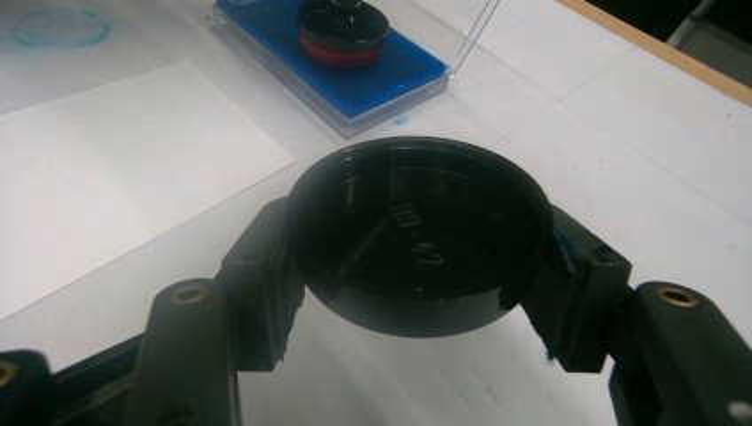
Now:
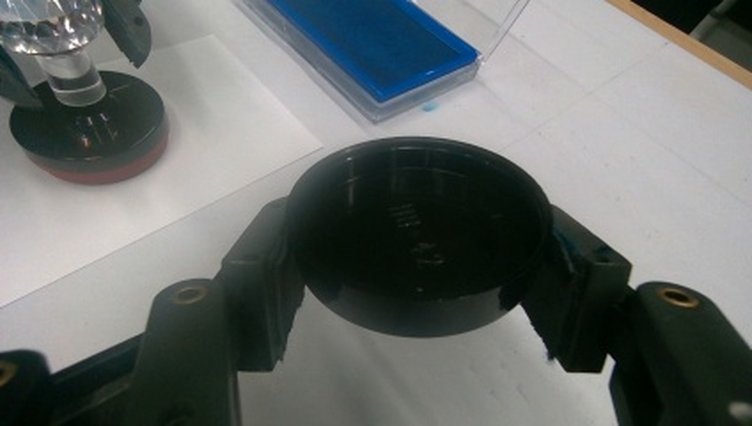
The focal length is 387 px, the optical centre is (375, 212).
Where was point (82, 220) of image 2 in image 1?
[56, 245]
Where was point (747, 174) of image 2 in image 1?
[714, 172]
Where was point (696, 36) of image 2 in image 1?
[674, 40]
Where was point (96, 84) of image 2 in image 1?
moved
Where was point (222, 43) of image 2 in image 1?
[197, 67]
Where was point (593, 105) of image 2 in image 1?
[562, 111]
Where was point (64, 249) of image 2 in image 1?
[37, 273]
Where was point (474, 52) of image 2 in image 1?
[442, 66]
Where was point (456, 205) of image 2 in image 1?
moved
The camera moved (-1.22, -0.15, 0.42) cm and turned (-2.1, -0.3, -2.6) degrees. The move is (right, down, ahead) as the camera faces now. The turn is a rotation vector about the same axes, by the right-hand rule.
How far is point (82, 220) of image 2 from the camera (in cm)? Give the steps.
In image 1: (56, 245)
Lens distortion: small
With the camera's turn undone = (56, 245) rotated by (2.1, 0.3, 2.6) degrees = (59, 216)
Parallax in x = 59 − 82 = -23 px
Pixels from centre = 59 − 375 = -316 px
Depth = (focal length × move right − pixels from centre × move ahead) ÷ parallax = (387 × (-1.22) − (-316) × 0.42) ÷ (-23) = (-472.14 − (-132.72)) ÷ (-23) = -339.42 ÷ (-23) = 14.8 cm
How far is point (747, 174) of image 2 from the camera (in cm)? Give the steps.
In image 1: (714, 172)
Lens distortion: small
With the camera's turn undone = (714, 172) rotated by (2.1, 0.3, 2.6) degrees = (721, 173)
Parallax in x = 721 − 747 = -26 px
Pixels from centre = 721 − 375 = 346 px
Depth = (focal length × move right − pixels from centre × move ahead) ÷ parallax = (387 × (-1.22) − 346 × 0.42) ÷ (-26) = (-472.14 − 145.32) ÷ (-26) = -617.46 ÷ (-26) = 23.7 cm
